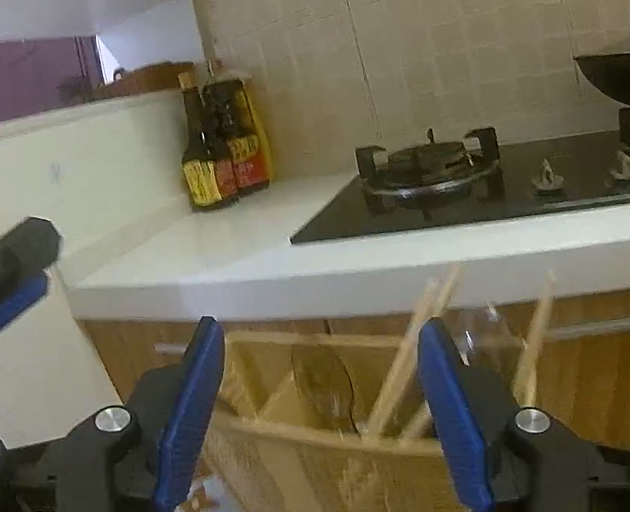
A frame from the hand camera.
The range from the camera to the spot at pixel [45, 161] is 601 mm.
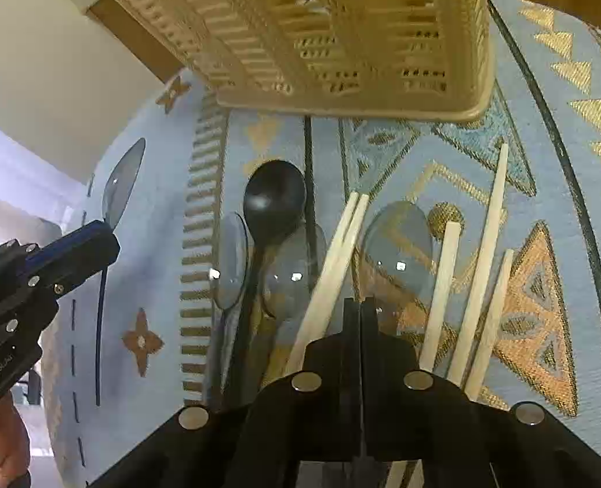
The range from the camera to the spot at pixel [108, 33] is 497 mm.
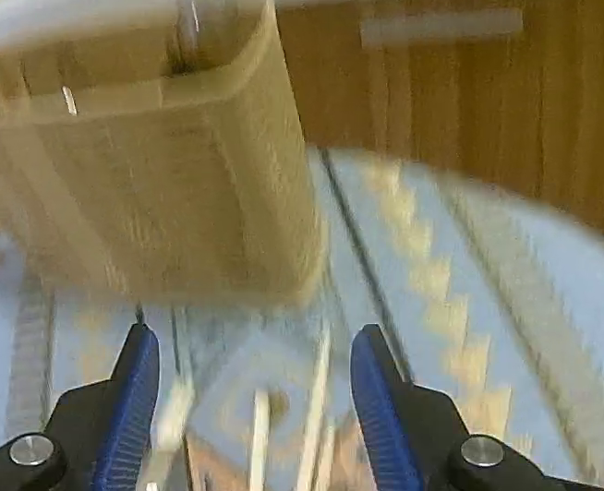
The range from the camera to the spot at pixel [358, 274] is 312 mm.
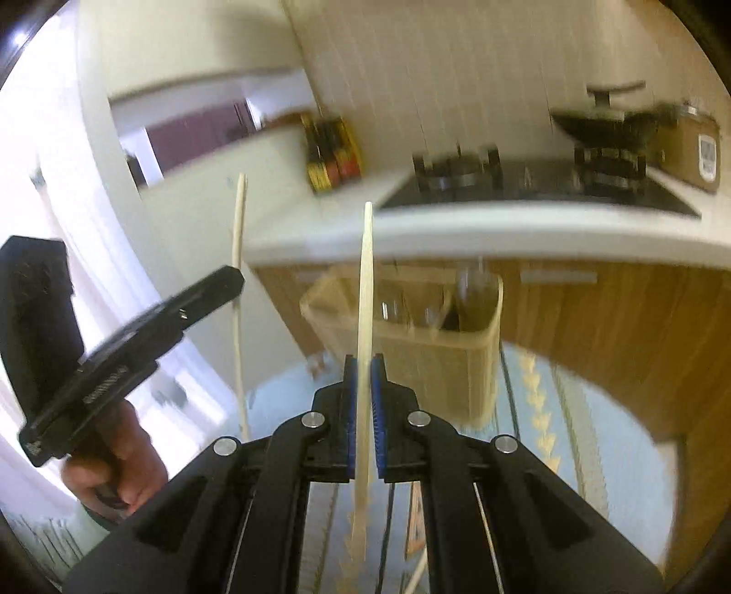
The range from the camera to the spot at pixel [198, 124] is 1108 mm.
